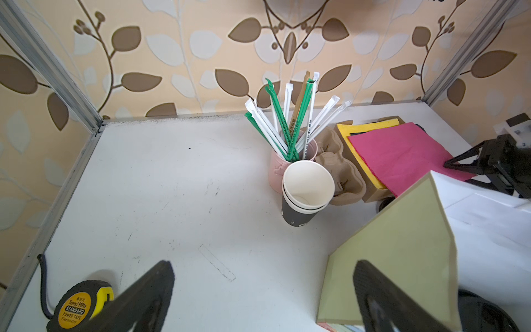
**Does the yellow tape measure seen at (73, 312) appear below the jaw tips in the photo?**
Yes

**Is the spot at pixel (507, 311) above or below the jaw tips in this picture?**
Below

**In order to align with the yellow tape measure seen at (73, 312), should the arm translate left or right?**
Left

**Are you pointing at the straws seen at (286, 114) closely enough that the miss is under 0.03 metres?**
No

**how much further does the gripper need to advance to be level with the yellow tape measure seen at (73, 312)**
9.5 centimetres

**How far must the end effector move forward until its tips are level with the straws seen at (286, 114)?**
32.3 centimetres

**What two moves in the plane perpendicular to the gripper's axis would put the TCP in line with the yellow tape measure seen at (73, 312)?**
Left 28.0 centimetres and down 21.4 centimetres

